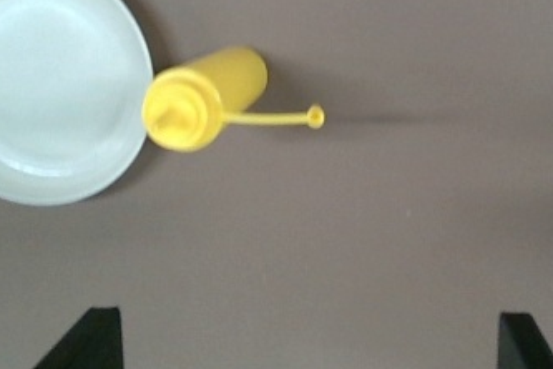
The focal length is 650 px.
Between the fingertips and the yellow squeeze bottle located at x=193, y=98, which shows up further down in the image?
The fingertips are further down in the image.

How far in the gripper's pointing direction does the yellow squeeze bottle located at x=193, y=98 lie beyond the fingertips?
I'd say 21.0 cm.

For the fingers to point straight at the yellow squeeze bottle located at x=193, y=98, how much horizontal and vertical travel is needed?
Needs 8.1 cm to the left and 3.2 cm up to point at the yellow squeeze bottle located at x=193, y=98.

